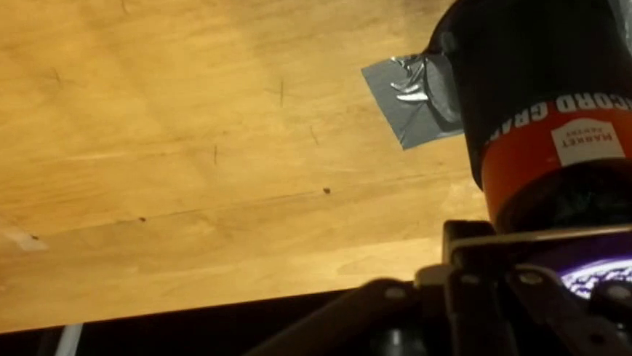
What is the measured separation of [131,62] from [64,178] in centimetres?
12.3

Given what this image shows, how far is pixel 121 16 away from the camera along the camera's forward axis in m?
0.255

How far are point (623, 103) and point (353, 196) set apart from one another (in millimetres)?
207

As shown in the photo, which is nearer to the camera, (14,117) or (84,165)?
(14,117)

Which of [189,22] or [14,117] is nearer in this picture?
[189,22]

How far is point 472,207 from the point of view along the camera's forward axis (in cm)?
38.3

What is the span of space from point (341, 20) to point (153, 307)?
1.267 ft

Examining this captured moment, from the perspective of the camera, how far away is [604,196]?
17.1cm

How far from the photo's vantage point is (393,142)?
12.73 inches

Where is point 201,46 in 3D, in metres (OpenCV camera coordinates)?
(-0.055, -0.064, 0.268)

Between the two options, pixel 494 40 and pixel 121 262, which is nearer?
pixel 494 40

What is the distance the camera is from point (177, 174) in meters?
0.356

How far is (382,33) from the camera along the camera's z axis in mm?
257

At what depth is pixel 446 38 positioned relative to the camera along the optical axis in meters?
0.248

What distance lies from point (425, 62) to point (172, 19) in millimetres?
123

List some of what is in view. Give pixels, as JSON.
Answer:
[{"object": "thin tan rubber band", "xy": [581, 233]}]

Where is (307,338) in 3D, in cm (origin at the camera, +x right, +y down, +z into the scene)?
(-0.1, 3.0, 9.9)

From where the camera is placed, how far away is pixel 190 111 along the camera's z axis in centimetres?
30.6
